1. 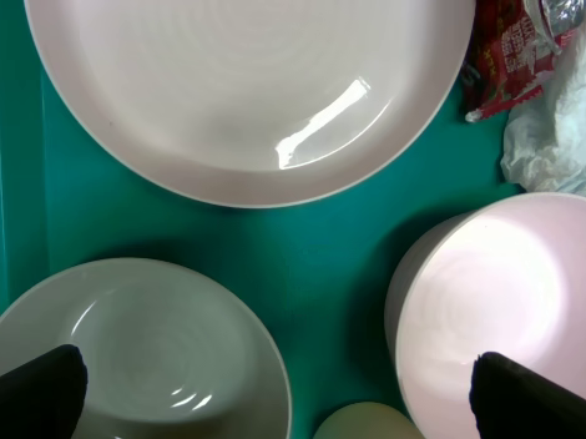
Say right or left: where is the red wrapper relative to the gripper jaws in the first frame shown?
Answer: right
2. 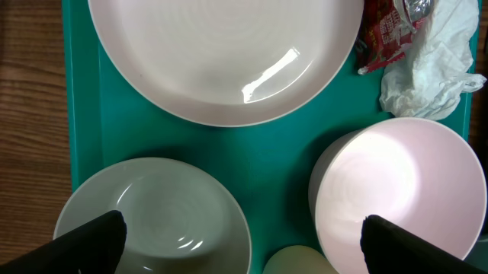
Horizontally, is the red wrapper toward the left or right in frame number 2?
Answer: right
